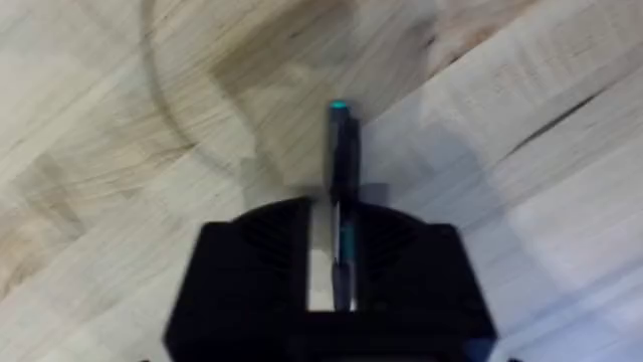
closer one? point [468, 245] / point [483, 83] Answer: point [483, 83]
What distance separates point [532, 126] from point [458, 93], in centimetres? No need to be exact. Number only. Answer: 4
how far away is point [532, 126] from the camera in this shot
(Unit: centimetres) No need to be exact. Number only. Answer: 19
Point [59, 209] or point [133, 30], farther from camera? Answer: point [59, 209]
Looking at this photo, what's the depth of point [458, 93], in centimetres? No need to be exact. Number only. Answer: 18
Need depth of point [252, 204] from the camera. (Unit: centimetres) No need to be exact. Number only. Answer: 21
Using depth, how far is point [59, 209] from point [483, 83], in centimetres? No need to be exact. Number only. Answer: 24
